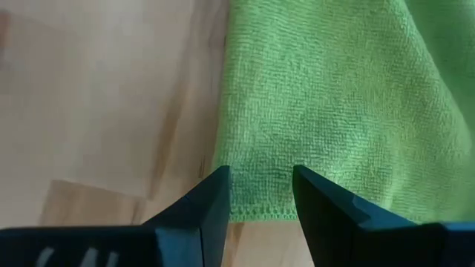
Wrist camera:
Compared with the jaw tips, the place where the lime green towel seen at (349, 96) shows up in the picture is higher.
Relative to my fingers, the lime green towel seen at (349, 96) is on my right.
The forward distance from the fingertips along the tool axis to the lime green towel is 0.03 metres.
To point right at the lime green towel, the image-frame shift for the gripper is up.
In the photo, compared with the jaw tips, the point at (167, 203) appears lower.
